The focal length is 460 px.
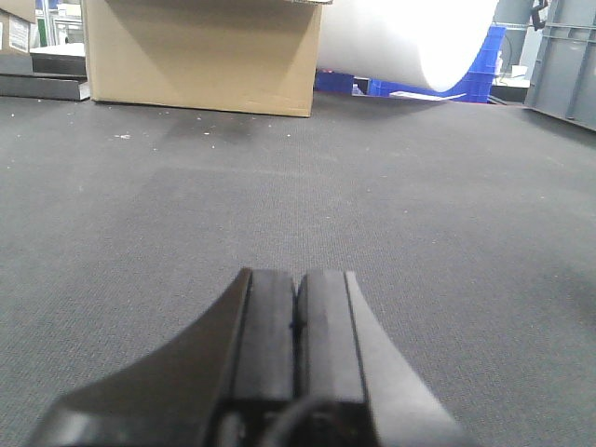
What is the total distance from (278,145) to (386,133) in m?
0.257

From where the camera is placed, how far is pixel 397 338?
322 millimetres

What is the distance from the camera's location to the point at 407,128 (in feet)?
3.177

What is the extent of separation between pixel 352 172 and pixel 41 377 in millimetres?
485

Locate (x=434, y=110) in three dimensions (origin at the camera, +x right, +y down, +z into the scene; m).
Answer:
(0.372, -0.230, 1.179)

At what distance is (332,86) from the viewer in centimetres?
134.8

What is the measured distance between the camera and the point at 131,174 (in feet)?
1.907

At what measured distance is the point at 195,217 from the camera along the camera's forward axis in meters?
0.479

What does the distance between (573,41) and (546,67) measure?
4.03 inches

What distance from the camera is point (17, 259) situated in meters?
0.374

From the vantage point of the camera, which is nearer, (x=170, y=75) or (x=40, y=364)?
(x=40, y=364)

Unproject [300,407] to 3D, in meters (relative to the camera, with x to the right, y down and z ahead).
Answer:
(0.002, 0.032, 0.071)

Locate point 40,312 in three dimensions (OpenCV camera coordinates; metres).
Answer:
(-0.170, 0.077, 0.315)

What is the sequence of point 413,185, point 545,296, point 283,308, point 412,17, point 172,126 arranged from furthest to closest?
point 412,17 → point 172,126 → point 413,185 → point 545,296 → point 283,308

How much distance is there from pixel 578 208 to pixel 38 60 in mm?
981

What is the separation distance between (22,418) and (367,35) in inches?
40.24

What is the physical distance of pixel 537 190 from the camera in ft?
2.146

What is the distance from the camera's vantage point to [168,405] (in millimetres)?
61

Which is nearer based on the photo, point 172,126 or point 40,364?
point 40,364

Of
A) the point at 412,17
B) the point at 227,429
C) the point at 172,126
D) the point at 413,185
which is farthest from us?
the point at 412,17

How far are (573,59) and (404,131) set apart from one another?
1.736 ft

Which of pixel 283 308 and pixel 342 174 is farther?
pixel 342 174

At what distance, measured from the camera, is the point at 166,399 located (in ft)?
0.205
